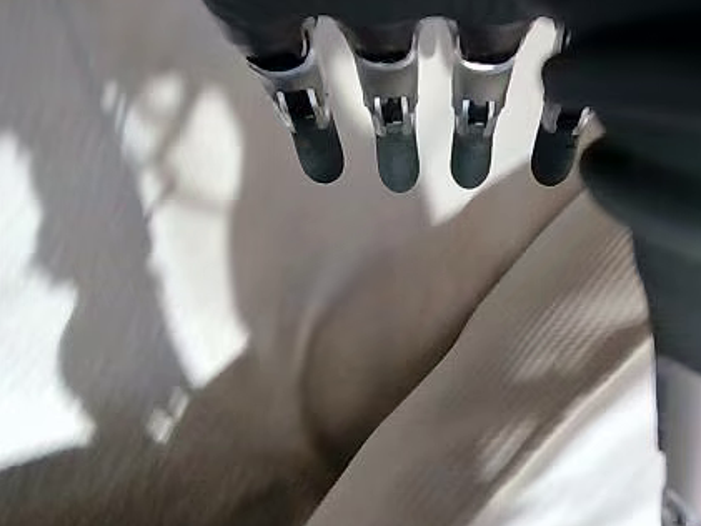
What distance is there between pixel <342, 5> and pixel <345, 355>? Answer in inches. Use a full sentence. Taking depth into account, pixel <342, 5> and pixel <345, 355> are 11.0 in apart.
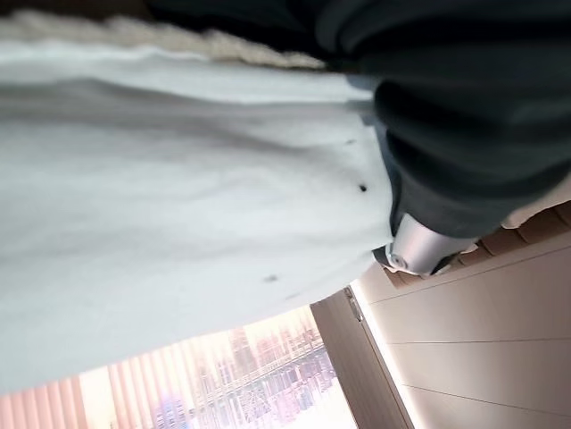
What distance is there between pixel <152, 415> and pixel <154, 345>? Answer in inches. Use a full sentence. Taking depth into account, pixel <152, 415> and pixel <154, 345> are 67.8 in apart.
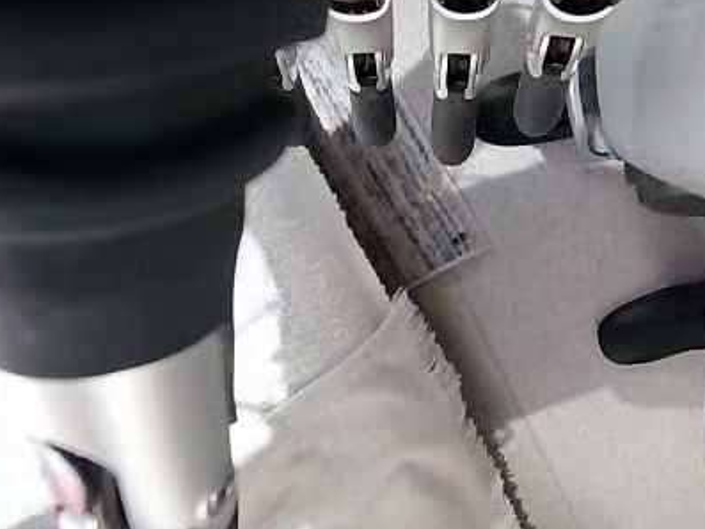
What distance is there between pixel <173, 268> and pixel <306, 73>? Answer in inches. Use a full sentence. Taking depth into account, pixel <173, 268> and pixel <306, 73> are 21.4 in apart.
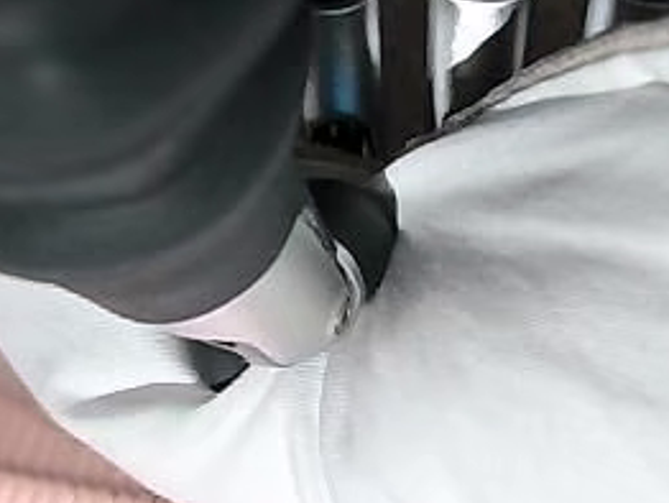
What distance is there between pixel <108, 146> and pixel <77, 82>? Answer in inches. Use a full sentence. Taking depth into account, pixel <108, 146> and pixel <77, 82> are 0.4 in apart.
